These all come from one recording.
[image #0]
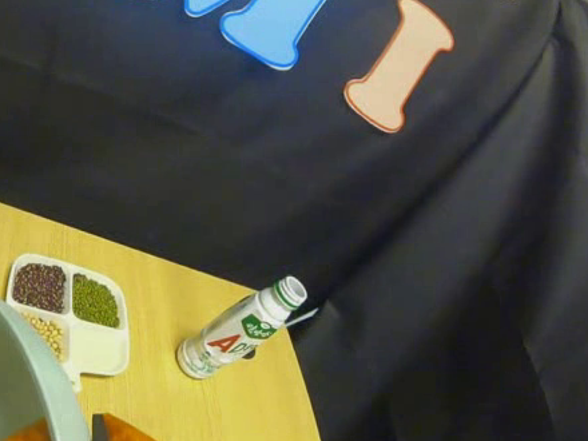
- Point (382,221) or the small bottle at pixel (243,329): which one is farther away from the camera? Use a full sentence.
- Of point (382,221) and the small bottle at pixel (243,329), the more distant from the viewpoint is point (382,221).
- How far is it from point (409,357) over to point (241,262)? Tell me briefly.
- The 3D distance between point (409,357) and point (241,262) comes to 46.8 cm.
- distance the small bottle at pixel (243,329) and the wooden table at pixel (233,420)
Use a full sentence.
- As the crow flies, the small bottle at pixel (243,329) to the wooden table at pixel (233,420) is 15.6 cm.
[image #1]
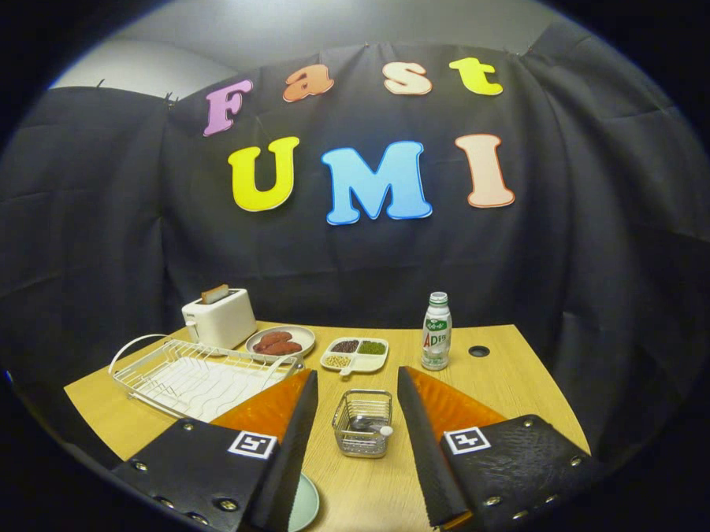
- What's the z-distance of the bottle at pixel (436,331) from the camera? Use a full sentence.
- In this image, the depth of the bottle at pixel (436,331) is roughly 48.3 cm.
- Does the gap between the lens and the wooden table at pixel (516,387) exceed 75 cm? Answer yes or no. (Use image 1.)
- No
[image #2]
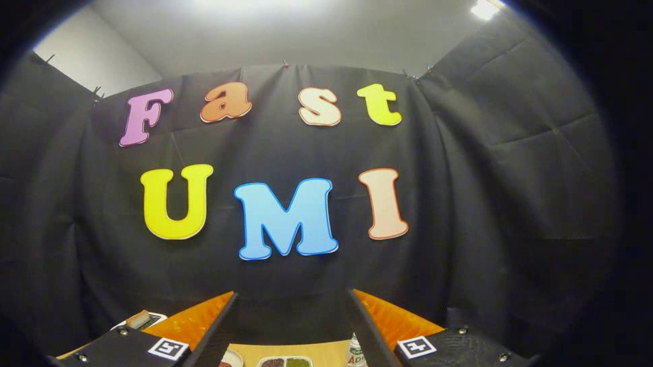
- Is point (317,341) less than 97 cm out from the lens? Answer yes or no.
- Yes
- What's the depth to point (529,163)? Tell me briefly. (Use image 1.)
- The camera is separated from point (529,163) by 65.4 cm.
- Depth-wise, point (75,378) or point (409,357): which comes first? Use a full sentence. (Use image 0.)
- Comparing how far point (75,378) and point (409,357) are from the camera, the nearer is point (75,378).
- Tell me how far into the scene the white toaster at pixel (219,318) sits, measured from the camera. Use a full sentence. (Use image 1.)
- The white toaster at pixel (219,318) lies at roughly 61.5 cm from the camera.
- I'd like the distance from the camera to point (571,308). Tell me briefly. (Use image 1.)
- Looking through the camera, point (571,308) is about 61.8 cm away.
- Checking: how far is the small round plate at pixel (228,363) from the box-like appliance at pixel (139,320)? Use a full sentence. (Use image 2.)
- From the small round plate at pixel (228,363) to the box-like appliance at pixel (139,320) it is 29.9 cm.
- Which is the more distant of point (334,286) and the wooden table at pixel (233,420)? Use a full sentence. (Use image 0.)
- Depth comparison of point (334,286) and the wooden table at pixel (233,420): the farther is point (334,286).
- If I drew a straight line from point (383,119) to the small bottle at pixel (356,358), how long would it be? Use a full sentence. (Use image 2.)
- Going straight from point (383,119) to the small bottle at pixel (356,358) covers 95.0 cm.
